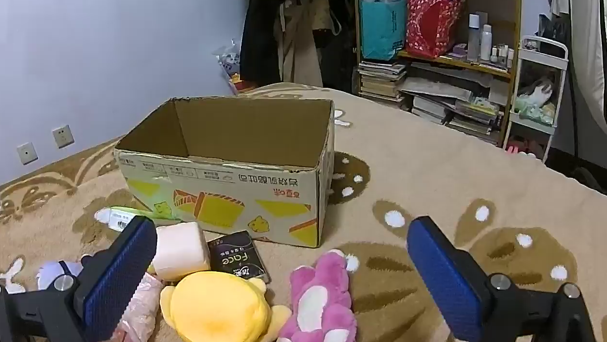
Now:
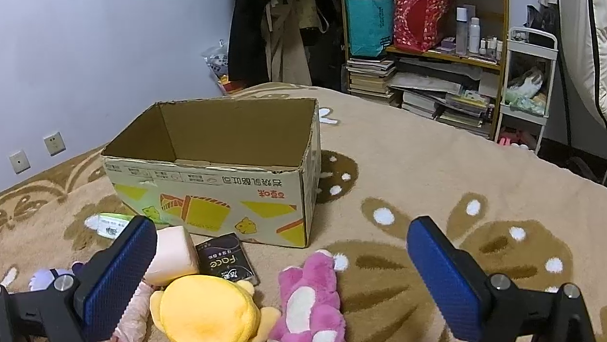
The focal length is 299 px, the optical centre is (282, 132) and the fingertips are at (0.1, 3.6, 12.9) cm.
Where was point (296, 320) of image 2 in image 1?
[307, 319]
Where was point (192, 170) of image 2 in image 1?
[208, 167]
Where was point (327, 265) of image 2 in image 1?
[340, 266]
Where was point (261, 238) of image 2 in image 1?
[273, 237]
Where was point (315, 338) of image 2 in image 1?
[326, 336]
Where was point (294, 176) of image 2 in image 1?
[310, 176]
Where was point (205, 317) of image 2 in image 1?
[215, 313]
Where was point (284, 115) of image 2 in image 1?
[299, 115]
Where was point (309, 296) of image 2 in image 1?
[322, 296]
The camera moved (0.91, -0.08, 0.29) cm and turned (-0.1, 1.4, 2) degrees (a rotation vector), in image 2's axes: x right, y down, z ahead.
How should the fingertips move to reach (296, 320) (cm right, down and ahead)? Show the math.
Same point in image 1: (307, 319)
Lens distortion: too large to triangulate
Estimated depth ≈ 20.1 cm
Right of the camera ≈ 1.1 cm
Down from the camera ≈ 14.7 cm
Offset = (right, down, depth) - fingertips = (1.1, 14.7, 20.1) - (0.1, 3.6, 12.9) = (1.0, 11.1, 7.2) cm
Between the fingers? no
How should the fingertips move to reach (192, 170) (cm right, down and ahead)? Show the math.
Same point in image 1: (208, 167)
Lens distortion: small
With the camera's turn undone = (208, 167) rotated by (0.1, -1.4, -2) degrees = (201, 169)
Parallax in x = 201 - 192 = 9 px, too small to triangulate
Estimated depth ≈ 27.3 cm
Right of the camera ≈ -8.5 cm
Down from the camera ≈ 3.6 cm
Offset = (right, down, depth) - fingertips = (-8.5, 3.6, 27.3) - (0.1, 3.6, 12.9) = (-8.6, 0.0, 14.4) cm
Between the fingers? no
